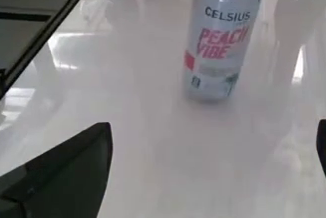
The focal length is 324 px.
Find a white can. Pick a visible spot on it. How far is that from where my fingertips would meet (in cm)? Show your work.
Where the fingertips would meet: at (217, 140), depth ≈ 10.9 cm
White can: at (218, 16), depth ≈ 25.3 cm
Ahead = object depth - fingertip depth = 25.3 - 10.9 = 14.4 cm
Right of the fingertips ≈ 1.5 cm
Down from the fingertips ≈ -7.2 cm
Total distance = sqrt(ahead^2 + right^2 + down^2) = sqrt(14.4^2 + 1.5^2 + (-7.2)^2) = 16.2 cm
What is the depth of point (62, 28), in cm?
44.1
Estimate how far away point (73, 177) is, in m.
0.077
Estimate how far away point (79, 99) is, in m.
0.343
